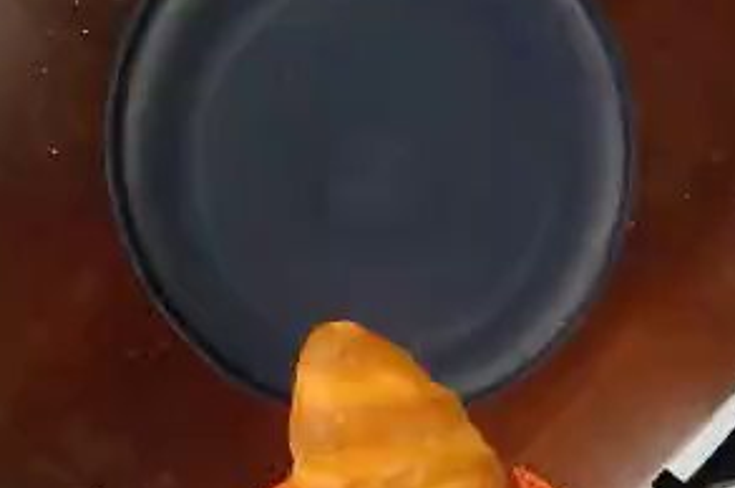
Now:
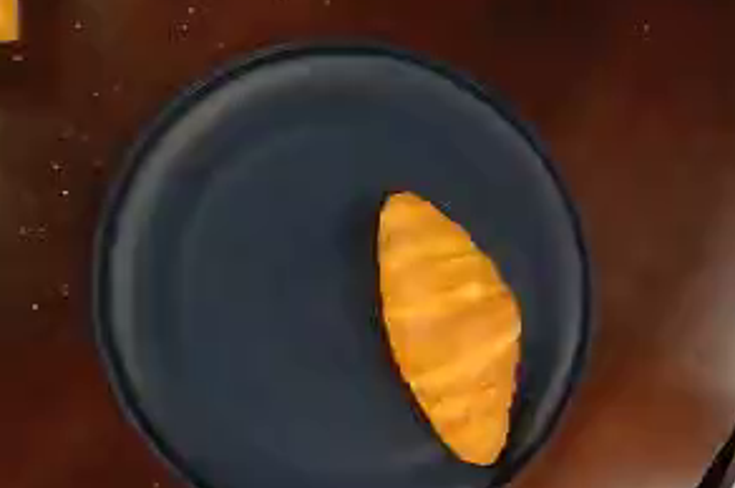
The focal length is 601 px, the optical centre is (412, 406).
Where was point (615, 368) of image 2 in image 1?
[648, 276]
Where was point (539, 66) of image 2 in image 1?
out of view
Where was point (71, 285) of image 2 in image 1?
[91, 132]
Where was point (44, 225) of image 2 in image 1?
[65, 65]
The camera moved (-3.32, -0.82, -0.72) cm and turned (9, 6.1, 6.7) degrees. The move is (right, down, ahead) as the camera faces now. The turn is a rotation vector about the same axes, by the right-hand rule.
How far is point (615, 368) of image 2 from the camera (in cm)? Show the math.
Match in image 1: (648, 276)
Lens distortion: small
Without the rotation = (648, 276) rotated by (-9, -6.1, -6.7) degrees = (562, 354)
Disparity in x = 562 - 615 = -53 px
Pixels from centre = 562 - 412 = 150 px
Depth = (focal length * move right - pixels from centre * move ahead) / disparity = (601 * (-3.32) - 150 * (-0.72)) / (-53) = (-1995.32 - (-108)) / (-53) = -1887.32 / (-53) = 35.6 cm
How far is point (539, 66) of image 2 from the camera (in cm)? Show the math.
Match in image 1: out of view, so can't triangulate
Depth by eye: about 33.8 cm
